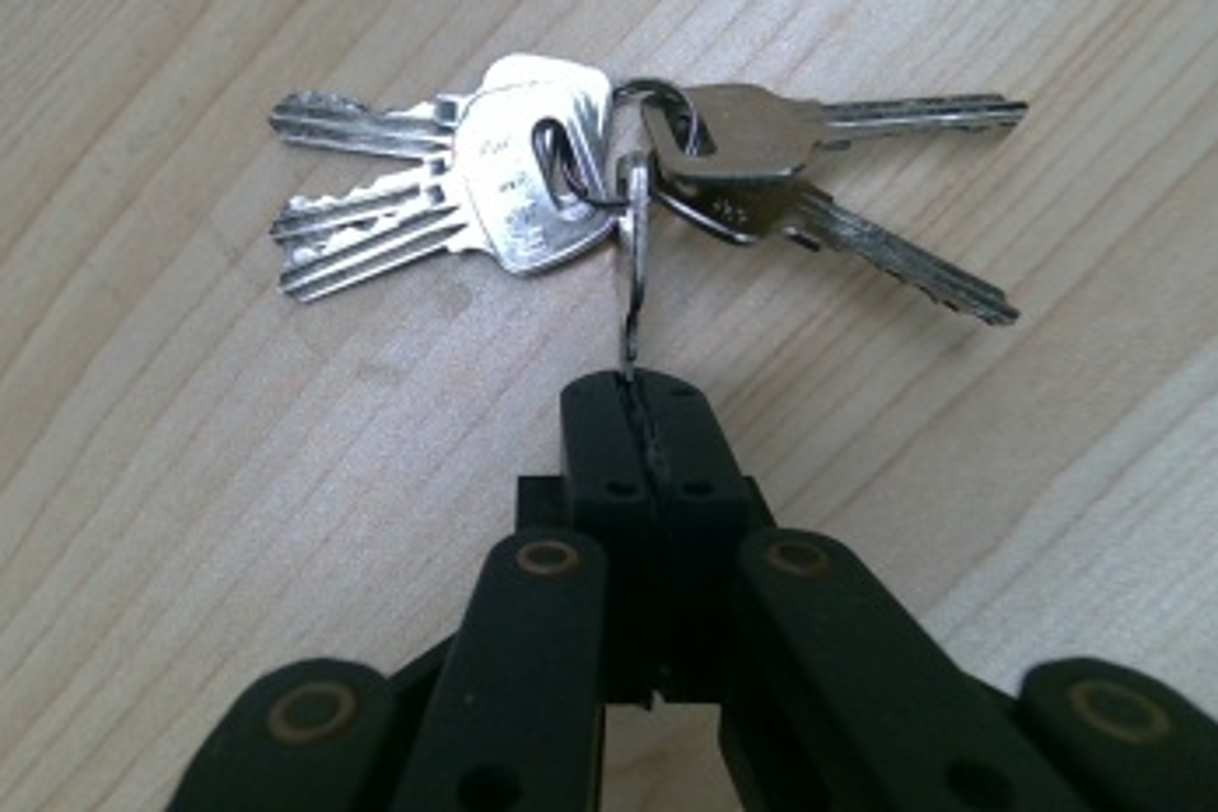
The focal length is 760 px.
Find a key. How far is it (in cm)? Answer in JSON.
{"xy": [743, 211], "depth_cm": 10.5}
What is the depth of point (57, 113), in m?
0.121
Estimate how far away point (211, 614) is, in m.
0.119
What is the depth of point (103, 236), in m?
0.120
